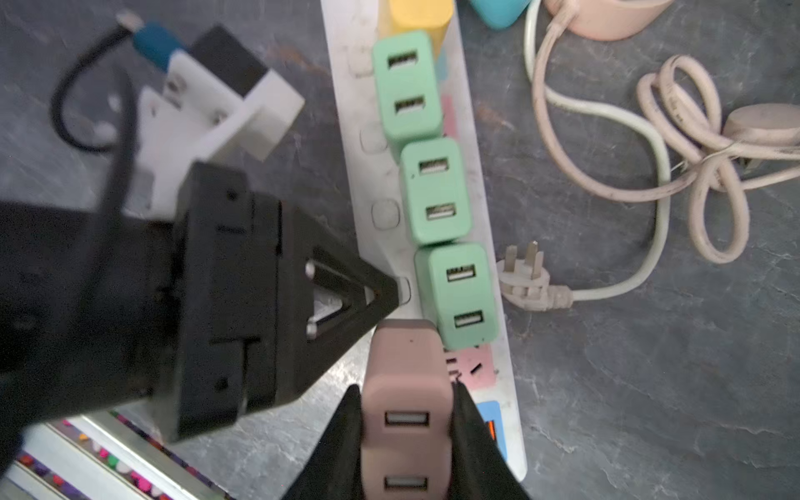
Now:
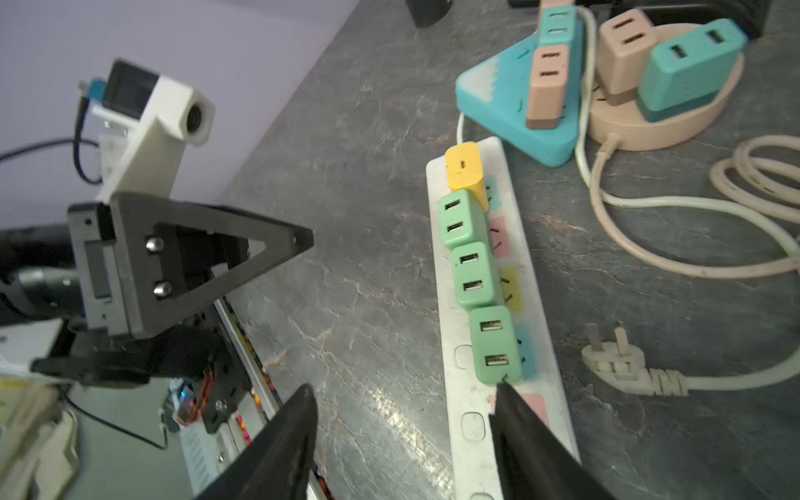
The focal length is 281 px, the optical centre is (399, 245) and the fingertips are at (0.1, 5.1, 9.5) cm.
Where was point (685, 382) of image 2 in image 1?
[571, 297]
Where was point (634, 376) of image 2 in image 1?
[538, 297]
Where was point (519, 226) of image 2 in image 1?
[469, 115]
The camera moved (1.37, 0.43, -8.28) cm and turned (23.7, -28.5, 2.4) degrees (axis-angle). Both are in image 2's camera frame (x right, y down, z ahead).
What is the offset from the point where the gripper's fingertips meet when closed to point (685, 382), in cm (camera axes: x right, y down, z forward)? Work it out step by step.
Same point in image 1: (571, 297)
Lens distortion: small
With the camera's turn undone = (571, 297) rotated by (-23.7, 28.5, -2.4) degrees = (1028, 535)
Parallax in x = 1028 − 685 = 343 px
Pixels from centre = 1028 − 399 = 629 px
Depth = (focal length × move right − pixels from centre × move ahead) ÷ parallax = (281 × 1.37 − 629 × (-8.28)) ÷ 343 = (384.97 − (-5208.12)) ÷ 343 = 5593.09 ÷ 343 = 16.3 cm
Right of the camera ≈ 16.7 cm
Down from the camera ≈ 7.5 cm
Offset = (right, down, depth) − fingertips = (16.7, 7.5, 16.3) − (0.1, 5.1, 9.5) = (16.6, 2.4, 6.8) cm
Between the fingers? no
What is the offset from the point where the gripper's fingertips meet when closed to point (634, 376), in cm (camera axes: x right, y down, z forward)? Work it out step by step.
Same point in image 1: (538, 297)
Lens distortion: small
With the camera's turn undone = (538, 297) rotated by (-23.7, 28.5, -2.4) degrees = (903, 513)
Parallax in x = 903 − 634 = 269 px
Pixels from centre = 903 − 399 = 504 px
Depth = (focal length × move right − pixels from centre × move ahead) ÷ parallax = (281 × 1.37 − 504 × (-8.28)) ÷ 269 = (384.97 − (-4173.12)) ÷ 269 = 4558.09 ÷ 269 = 16.9 cm
Right of the camera ≈ 14.2 cm
Down from the camera ≈ 7.4 cm
Offset = (right, down, depth) − fingertips = (14.2, 7.4, 16.9) − (0.1, 5.1, 9.5) = (14.1, 2.3, 7.4) cm
Between the fingers? no
